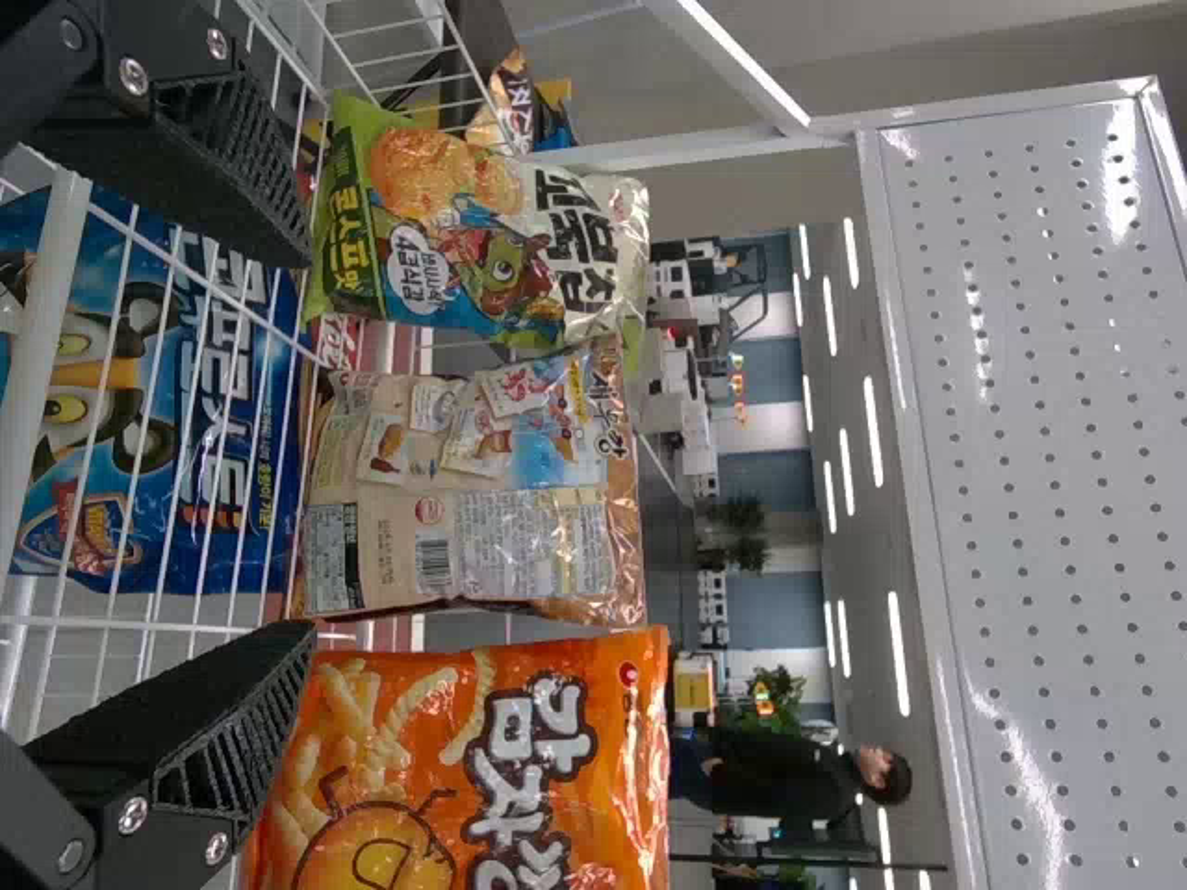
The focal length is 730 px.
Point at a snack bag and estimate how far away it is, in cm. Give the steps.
Location: (442, 232)
Edges: (320, 204), (647, 251)
Apparent span = √((647 - 320)² + (251 - 204)²) = 330 px
Actual span ≈ 21.8 cm
Distance from the camera = focal length · actual span / apparent span = 730 · 21.8 / 330 = 48.2 cm
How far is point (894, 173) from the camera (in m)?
0.487
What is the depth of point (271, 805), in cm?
34.3
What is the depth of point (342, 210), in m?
0.430
